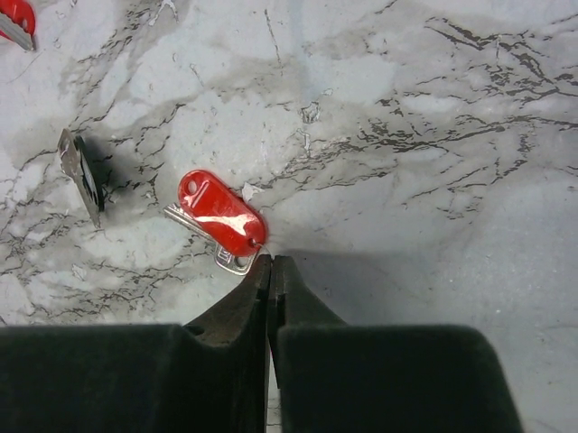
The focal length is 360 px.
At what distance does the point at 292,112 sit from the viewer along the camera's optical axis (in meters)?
0.143

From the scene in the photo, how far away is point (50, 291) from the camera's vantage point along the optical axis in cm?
21.6

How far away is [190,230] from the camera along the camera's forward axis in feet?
0.561

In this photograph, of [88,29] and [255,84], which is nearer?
[255,84]

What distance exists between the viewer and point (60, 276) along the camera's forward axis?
211 millimetres

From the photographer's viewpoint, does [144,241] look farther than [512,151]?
Yes

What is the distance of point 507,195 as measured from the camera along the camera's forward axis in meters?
0.121

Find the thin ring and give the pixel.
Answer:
[261, 246]

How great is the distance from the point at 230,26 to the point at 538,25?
11.1 centimetres

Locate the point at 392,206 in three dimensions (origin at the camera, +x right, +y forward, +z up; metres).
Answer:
(0.039, 0.136, 0.005)

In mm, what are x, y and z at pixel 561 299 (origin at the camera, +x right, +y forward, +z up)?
(93, 121, -28)

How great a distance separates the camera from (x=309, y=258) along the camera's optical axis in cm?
15.1

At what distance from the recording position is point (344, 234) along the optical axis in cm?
14.4

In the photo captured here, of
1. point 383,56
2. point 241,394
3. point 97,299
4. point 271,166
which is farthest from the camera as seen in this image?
point 97,299

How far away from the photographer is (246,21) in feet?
0.472

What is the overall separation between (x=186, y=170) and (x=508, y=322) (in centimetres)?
14.6

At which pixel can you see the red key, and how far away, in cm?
(217, 216), 16.0 cm

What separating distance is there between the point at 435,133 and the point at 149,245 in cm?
14.3
